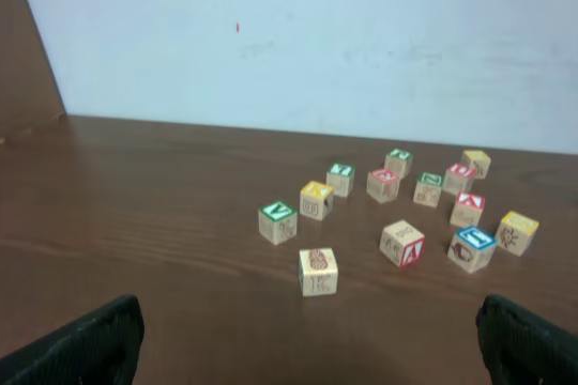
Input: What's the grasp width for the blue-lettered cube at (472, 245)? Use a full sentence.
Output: In reality, the blue-lettered cube at (472, 245) is 4.0 cm wide.
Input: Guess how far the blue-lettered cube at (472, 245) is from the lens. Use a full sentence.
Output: From the viewpoint of this photo, the blue-lettered cube at (472, 245) is 32.9 cm away.
